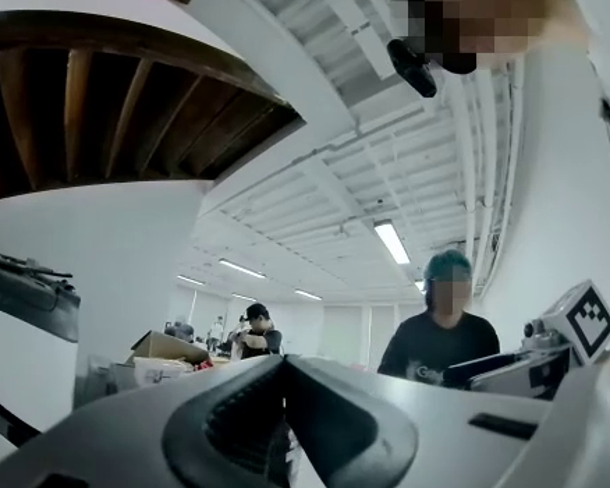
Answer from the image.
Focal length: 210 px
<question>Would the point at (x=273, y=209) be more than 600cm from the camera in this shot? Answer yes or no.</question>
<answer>no</answer>
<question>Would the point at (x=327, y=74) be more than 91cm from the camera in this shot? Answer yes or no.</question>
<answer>yes</answer>
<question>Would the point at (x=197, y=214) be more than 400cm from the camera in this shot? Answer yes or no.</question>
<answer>no</answer>
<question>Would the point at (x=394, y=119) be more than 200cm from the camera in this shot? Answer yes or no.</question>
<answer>no</answer>
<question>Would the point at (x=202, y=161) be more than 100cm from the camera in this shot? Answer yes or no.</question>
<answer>yes</answer>
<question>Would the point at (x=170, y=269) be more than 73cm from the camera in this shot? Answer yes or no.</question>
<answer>yes</answer>
